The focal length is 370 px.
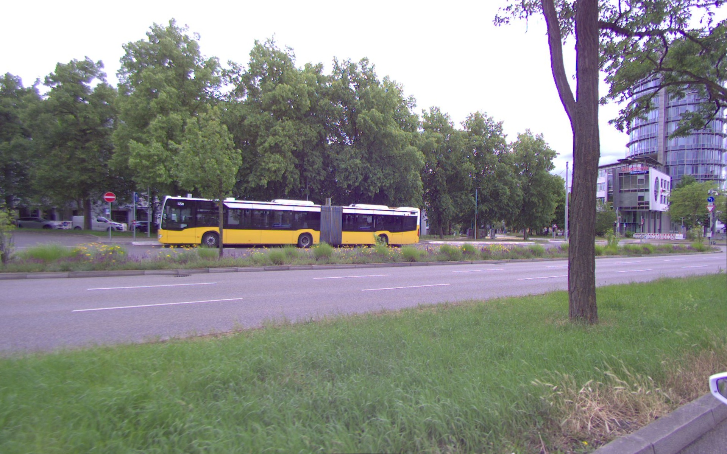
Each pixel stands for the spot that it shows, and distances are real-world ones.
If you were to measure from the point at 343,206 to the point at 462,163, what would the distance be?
67.3ft

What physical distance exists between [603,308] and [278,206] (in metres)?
20.8

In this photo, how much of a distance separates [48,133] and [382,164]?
94.6ft

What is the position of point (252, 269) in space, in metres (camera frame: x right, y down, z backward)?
(-4.25, 1.44, -13.96)

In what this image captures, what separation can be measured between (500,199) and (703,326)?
4368 centimetres

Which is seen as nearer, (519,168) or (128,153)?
(128,153)

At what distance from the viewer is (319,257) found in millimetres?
16002

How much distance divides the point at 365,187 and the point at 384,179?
223 cm

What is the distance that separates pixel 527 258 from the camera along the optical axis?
22.0 m

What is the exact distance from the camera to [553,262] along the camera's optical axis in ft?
62.2

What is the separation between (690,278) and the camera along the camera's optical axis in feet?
34.6

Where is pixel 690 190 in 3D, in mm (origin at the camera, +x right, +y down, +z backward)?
(56177, -6525, -64672)

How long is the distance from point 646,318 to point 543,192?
4558 centimetres

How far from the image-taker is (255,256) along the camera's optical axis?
1496 cm

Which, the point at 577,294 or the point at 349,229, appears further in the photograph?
the point at 349,229

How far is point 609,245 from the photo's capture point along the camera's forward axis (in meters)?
27.7

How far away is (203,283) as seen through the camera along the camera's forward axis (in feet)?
33.6

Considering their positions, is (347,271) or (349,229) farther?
(349,229)

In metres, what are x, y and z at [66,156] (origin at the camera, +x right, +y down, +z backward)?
(-24.78, -5.88, -30.86)

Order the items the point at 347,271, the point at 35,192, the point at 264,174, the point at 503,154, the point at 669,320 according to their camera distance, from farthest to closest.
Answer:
the point at 503,154
the point at 35,192
the point at 264,174
the point at 347,271
the point at 669,320

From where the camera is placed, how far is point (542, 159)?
49886 mm

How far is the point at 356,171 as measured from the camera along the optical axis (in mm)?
28947

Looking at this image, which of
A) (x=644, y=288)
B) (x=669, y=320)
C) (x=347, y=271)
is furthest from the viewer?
(x=347, y=271)
